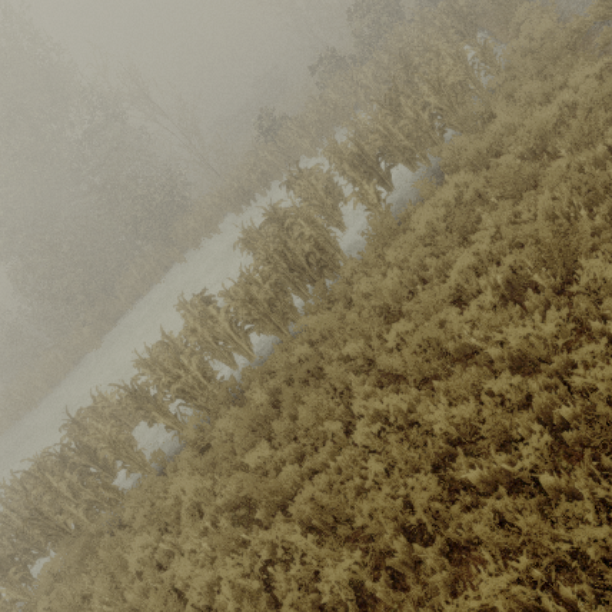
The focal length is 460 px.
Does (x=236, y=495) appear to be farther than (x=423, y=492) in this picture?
Yes

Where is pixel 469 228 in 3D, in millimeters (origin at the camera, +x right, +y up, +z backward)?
(2753, 1339, -8240)

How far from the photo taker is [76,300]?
26994mm

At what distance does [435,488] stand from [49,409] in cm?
2457

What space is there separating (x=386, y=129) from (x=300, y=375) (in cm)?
709

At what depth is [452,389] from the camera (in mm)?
5898

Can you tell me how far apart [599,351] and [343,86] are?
63.2ft

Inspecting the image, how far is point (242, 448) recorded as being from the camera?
8.53 m

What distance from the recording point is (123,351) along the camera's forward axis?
21543 millimetres

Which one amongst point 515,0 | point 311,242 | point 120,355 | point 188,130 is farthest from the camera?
point 188,130

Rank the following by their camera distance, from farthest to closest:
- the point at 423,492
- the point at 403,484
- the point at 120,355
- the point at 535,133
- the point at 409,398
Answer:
the point at 120,355
the point at 535,133
the point at 409,398
the point at 403,484
the point at 423,492

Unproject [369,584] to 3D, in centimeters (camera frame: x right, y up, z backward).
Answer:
(65, -297, -499)

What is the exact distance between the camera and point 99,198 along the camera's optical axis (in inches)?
1077

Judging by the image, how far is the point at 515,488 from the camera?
494 cm

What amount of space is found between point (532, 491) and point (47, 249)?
93.1 feet

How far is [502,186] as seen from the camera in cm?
823

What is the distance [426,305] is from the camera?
7.35 m

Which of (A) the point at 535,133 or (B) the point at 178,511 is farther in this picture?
(A) the point at 535,133

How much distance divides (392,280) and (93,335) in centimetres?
2268

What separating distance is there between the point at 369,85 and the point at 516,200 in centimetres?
1287

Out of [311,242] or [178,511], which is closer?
[178,511]

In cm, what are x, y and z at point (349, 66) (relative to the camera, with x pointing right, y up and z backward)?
(217, 1276, -2483)

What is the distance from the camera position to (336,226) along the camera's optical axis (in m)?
12.6
